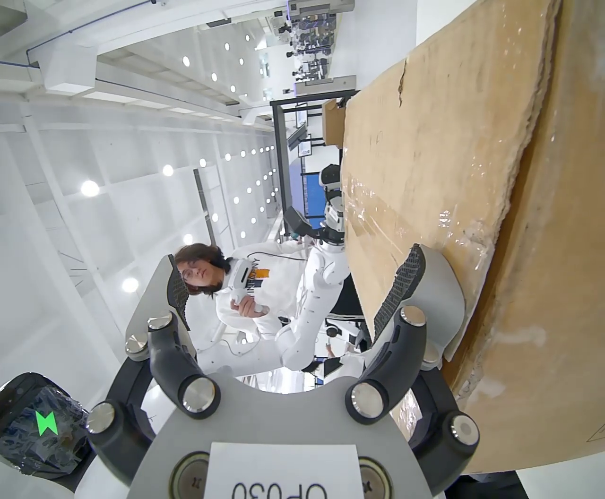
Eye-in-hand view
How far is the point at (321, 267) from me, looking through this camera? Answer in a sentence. The range from the camera to the point at (321, 267) is 0.547 meters.
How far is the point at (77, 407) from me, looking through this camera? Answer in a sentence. The range from the camera to the point at (77, 407) is 0.448 meters.
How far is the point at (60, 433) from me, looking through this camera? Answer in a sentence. The range from the camera to the point at (60, 433) is 0.385 meters.
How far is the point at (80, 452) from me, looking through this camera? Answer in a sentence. The range from the camera to the point at (80, 452) is 0.390 meters.
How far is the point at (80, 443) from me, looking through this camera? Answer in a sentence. The range from the camera to the point at (80, 443) is 0.401 meters.
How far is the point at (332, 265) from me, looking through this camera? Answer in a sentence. The range from the camera to the point at (332, 265) is 0.531 meters.
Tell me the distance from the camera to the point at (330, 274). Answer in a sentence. The distance between the lens and the point at (330, 274) is 0.539 meters.
